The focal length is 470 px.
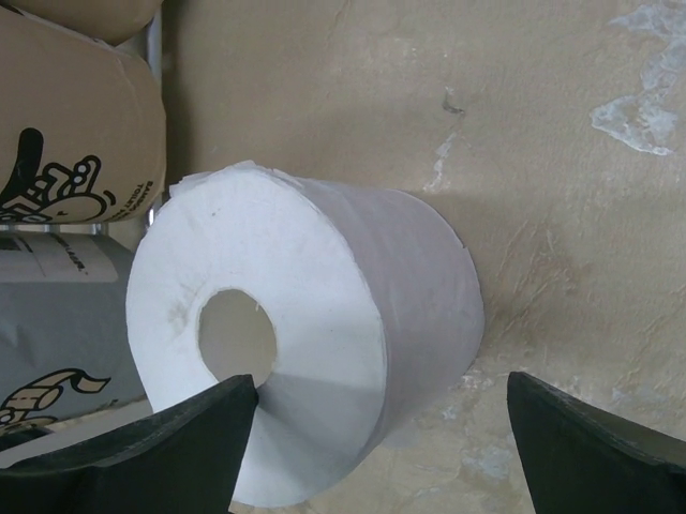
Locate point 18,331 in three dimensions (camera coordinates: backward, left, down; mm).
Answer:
(-249, 163, 38)

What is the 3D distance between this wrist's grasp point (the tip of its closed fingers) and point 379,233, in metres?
0.05

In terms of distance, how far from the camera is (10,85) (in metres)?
0.23

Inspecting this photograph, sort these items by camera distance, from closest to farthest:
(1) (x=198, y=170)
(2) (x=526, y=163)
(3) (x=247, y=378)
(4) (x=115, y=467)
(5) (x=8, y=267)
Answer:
1. (4) (x=115, y=467)
2. (3) (x=247, y=378)
3. (2) (x=526, y=163)
4. (5) (x=8, y=267)
5. (1) (x=198, y=170)

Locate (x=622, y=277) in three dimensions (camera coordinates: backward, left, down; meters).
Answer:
(-0.181, -0.115, 0.009)

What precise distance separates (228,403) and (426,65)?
177mm

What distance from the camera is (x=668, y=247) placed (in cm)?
17.1

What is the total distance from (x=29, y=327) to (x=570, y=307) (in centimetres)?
26.7

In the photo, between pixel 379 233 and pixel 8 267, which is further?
pixel 8 267

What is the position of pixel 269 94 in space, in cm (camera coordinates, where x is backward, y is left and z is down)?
(-27.2, 4.1, -9.3)

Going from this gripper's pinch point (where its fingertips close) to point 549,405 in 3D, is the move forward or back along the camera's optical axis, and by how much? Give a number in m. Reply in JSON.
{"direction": "back", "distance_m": 0.041}

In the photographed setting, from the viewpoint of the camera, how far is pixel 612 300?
18.3 cm

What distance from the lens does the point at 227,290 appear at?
0.16 m

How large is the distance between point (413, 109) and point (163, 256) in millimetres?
133

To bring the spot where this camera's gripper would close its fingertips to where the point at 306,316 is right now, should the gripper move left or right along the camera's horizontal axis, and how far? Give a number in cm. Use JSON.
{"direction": "left", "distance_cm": 2.2}

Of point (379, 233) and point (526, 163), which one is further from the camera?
point (526, 163)

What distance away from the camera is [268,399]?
0.497 feet

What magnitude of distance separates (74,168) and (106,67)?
0.201 feet

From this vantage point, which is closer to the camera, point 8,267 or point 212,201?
point 212,201

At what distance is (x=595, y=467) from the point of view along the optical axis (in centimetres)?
8.1

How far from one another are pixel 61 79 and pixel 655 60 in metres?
0.27

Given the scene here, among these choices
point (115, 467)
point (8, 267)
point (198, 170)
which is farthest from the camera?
point (198, 170)

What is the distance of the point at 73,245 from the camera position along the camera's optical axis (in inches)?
11.48

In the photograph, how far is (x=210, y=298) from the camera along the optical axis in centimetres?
16.3

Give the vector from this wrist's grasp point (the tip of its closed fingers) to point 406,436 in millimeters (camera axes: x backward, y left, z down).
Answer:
(-95, -22, 56)

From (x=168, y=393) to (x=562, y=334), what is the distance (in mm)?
162

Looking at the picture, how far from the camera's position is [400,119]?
23.0 cm
